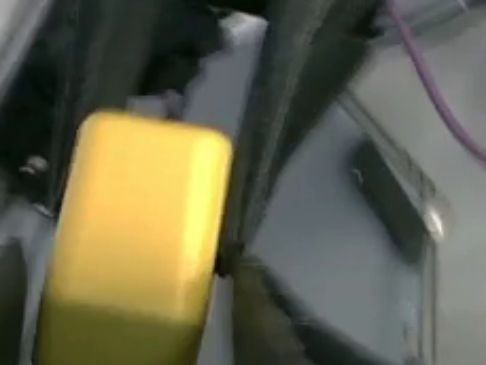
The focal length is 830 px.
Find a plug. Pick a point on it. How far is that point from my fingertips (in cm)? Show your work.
Where the fingertips would meet: at (127, 267), depth ≈ 14.9 cm
Plug: at (132, 255), depth ≈ 13.5 cm
Forward = object depth − fingertip depth = 13.5 − 14.9 = -1.4 cm
Right of the fingertips ≈ 0.1 cm
Down from the fingertips ≈ -0.4 cm
Distance = √(forward² + right² + down²) = √((-1.4)² + 0.1² + (-0.4)²) = 1.5 cm
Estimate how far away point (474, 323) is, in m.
1.130
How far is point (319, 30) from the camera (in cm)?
14.9
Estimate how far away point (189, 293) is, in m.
0.133
